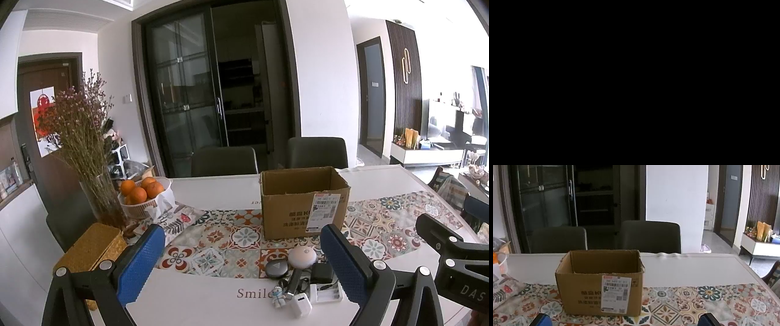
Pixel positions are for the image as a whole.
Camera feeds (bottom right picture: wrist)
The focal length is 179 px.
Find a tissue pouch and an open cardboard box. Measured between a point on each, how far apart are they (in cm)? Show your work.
Tissue pouch: pixel (496, 293), depth: about 52.8 cm
Open cardboard box: pixel (599, 287), depth: about 47.0 cm
Offset in the image plane: about 40.8 cm
Depth offset = 52.8 - 47.0 = 5.8 cm
Distance = sqrt(offset in the image plane^2 + depth offset^2) = sqrt(40.8^2 + 5.8^2) = 41.2 cm
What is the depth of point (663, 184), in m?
1.520
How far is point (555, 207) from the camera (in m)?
1.774
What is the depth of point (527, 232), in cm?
191.2
